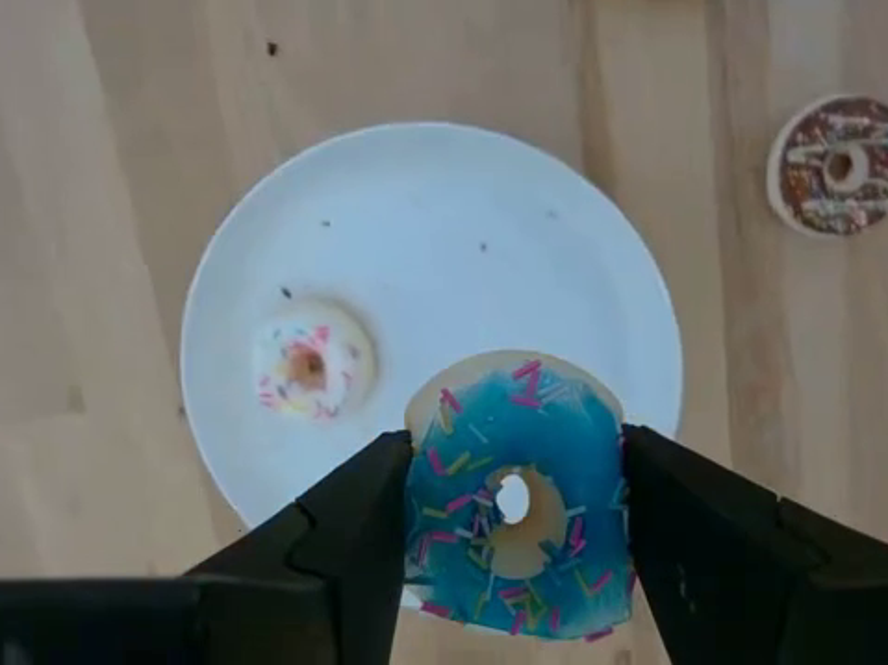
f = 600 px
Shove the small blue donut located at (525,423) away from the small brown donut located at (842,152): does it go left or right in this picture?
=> Left
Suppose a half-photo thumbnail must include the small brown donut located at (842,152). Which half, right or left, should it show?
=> Right
